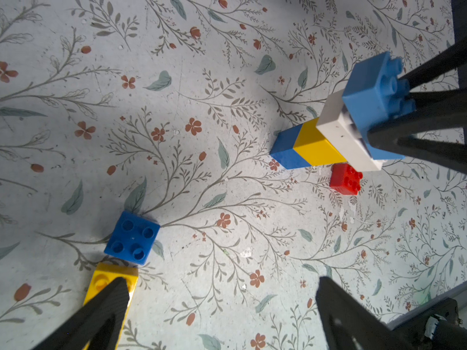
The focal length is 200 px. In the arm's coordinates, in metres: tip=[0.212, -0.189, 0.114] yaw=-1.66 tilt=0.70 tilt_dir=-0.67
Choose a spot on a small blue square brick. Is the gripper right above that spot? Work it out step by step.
Small blue square brick: at (134, 235)
Spot straight below the gripper: (176, 242)
Offset right in the picture: about -0.037 m
Offset up in the picture: about 0.012 m
Picture right, in the arm's axes = (cos(yaw), sin(yaw)) = (cos(-1.66), sin(-1.66)) = (-0.089, -0.996)
Picture up, in the arm's axes = (-sin(yaw), cos(yaw)) = (0.996, -0.089)
Move = offset right * picture right + offset up * picture up = -0.037 * (-0.089, -0.996) + 0.012 * (0.996, -0.089) = (0.015, 0.036) m
New position = tip + move = (0.212, -0.189) + (0.015, 0.036) = (0.227, -0.153) m
Distance to move = sqrt(0.015^2 + 0.036^2) = 0.039 m
Lined up (within 0.02 m)? 0.039 >= 0.02, so no
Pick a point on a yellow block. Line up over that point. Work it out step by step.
Yellow block: at (313, 147)
Spot straight below the gripper: (176, 242)
Offset right in the picture: about 0.110 m
Offset up in the picture: about 0.082 m
Picture right, in the arm's axes = (cos(yaw), sin(yaw)) = (cos(-1.66), sin(-1.66)) = (-0.089, -0.996)
Picture up, in the arm's axes = (-sin(yaw), cos(yaw)) = (0.996, -0.089)
Move = offset right * picture right + offset up * picture up = 0.110 * (-0.089, -0.996) + 0.082 * (0.996, -0.089) = (0.072, -0.117) m
New position = tip + move = (0.212, -0.189) + (0.072, -0.117) = (0.284, -0.306) m
Distance to move = sqrt(0.072^2 + (-0.117)^2) = 0.137 m
Already lined up (within 0.02 m)? 0.137 >= 0.02, so no
